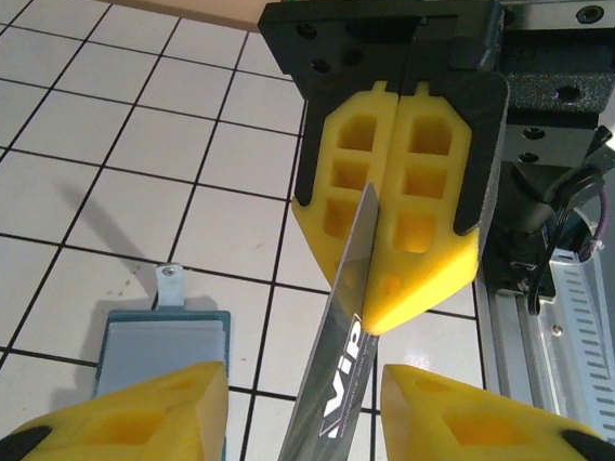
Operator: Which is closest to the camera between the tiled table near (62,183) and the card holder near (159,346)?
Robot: the card holder
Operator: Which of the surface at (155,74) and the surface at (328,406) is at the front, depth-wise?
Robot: the surface at (328,406)
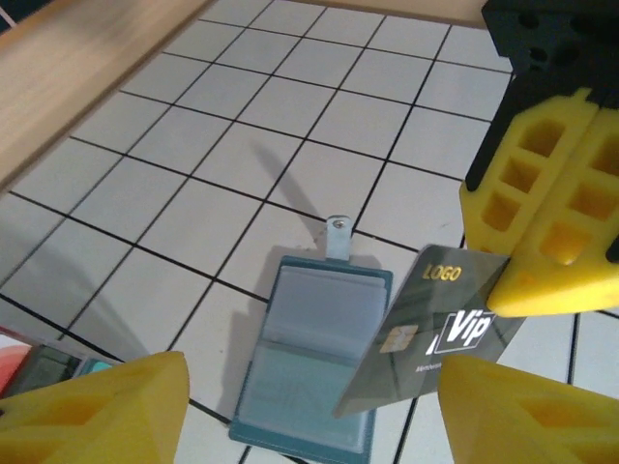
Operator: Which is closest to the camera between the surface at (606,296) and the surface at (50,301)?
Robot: the surface at (606,296)
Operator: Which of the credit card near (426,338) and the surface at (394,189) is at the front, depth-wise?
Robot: the credit card near (426,338)
